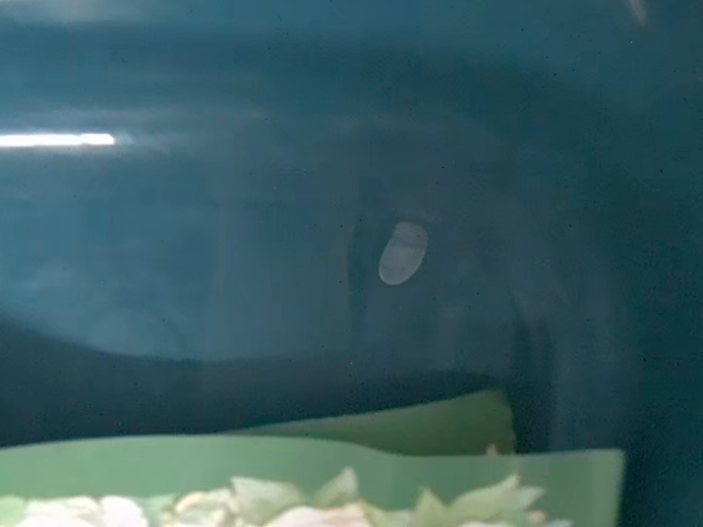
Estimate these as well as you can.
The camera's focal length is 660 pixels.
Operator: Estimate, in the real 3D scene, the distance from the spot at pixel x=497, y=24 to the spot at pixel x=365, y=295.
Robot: 1.3 in
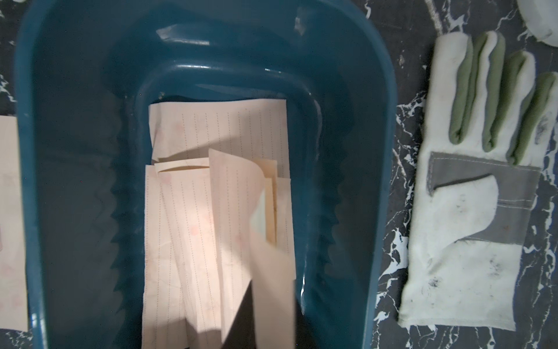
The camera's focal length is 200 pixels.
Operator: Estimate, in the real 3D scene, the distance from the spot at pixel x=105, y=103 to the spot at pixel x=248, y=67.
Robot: 3.4 in
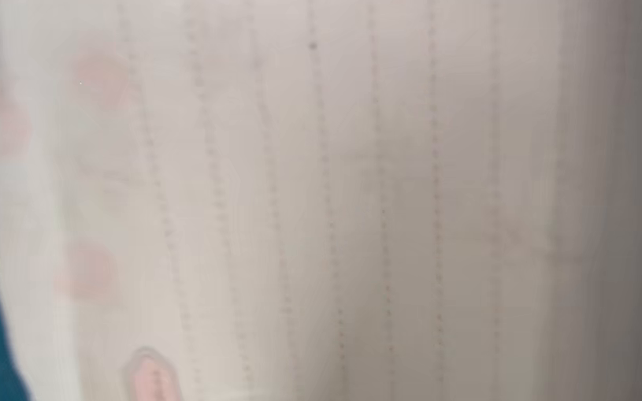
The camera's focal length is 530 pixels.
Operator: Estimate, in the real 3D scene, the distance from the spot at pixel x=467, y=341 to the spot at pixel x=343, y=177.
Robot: 1.2 in
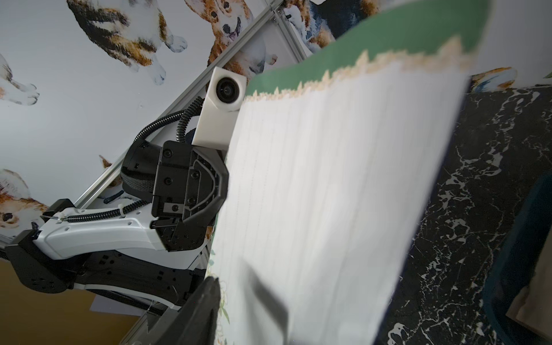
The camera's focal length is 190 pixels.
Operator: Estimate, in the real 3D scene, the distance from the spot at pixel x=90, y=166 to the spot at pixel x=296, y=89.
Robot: 28.6 in
